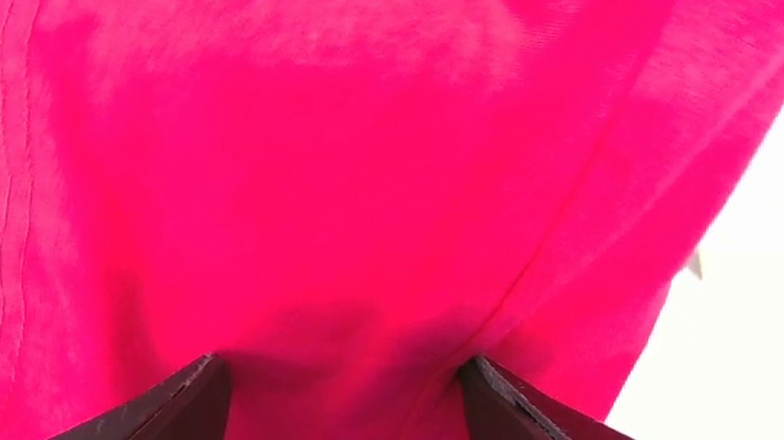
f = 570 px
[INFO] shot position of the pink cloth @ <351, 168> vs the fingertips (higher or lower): Higher.
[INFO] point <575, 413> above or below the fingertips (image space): Below.
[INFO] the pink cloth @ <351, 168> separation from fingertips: 5.1 centimetres.
